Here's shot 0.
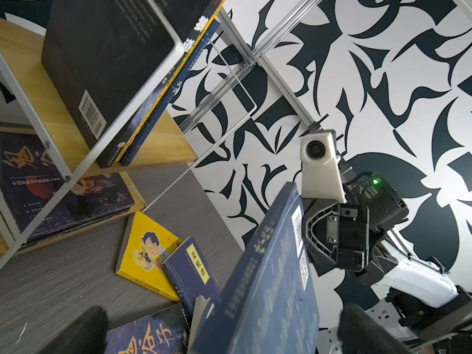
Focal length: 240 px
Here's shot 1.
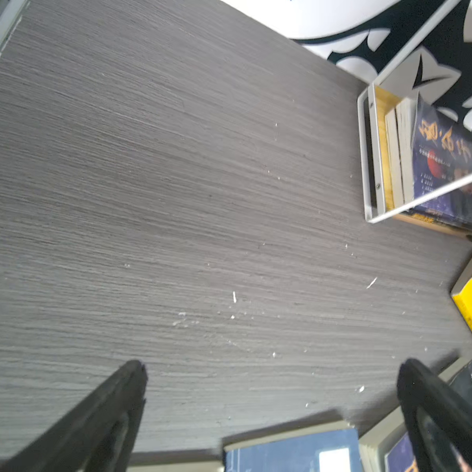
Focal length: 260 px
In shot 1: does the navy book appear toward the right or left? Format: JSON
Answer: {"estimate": "right"}
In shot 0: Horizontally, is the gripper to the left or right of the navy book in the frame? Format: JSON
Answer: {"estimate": "right"}
